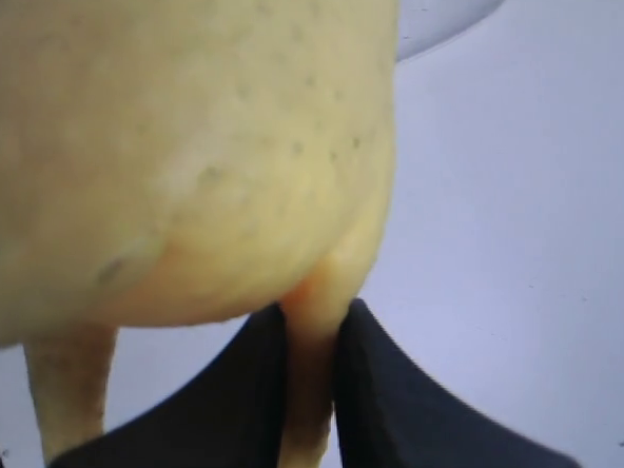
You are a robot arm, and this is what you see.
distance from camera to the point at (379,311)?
38.5 cm
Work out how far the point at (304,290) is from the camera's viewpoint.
10.0 cm
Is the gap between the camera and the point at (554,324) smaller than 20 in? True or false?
true
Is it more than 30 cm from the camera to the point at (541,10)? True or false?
true
